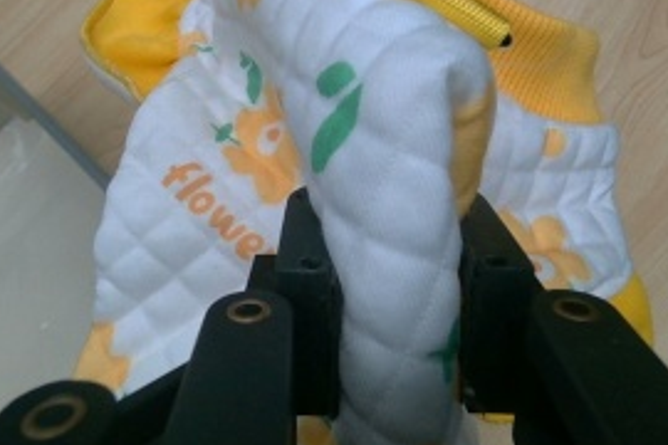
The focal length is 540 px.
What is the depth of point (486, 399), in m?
0.082
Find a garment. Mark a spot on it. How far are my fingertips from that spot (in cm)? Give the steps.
Where the fingertips would meet: at (372, 231), depth ≈ 11.4 cm
Garment: at (364, 134), depth ≈ 7.5 cm
Forward = object depth − fingertip depth = 7.5 − 11.4 = -3.9 cm
Right of the fingertips ≈ -0.4 cm
Down from the fingertips ≈ -1.6 cm
Straight-line distance = √(forward² + right² + down²) = √((-3.9)² + (-0.4)² + (-1.6)²) = 4.2 cm
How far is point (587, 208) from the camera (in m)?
0.126
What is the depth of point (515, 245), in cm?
8.3
